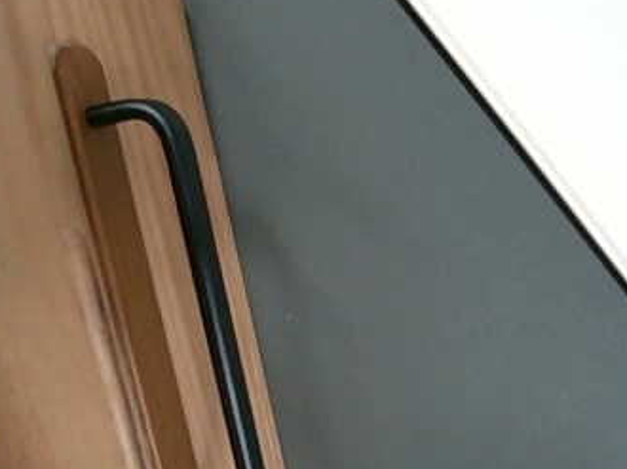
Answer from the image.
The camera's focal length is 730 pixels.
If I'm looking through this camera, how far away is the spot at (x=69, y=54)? 23.5 cm
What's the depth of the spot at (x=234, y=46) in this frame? 37.5 cm
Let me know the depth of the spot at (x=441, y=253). 37.3 cm
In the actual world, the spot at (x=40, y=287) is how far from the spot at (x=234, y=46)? 21.1 cm
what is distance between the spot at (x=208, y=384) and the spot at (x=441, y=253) 13.9 cm
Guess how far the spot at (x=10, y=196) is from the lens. 19.2 cm
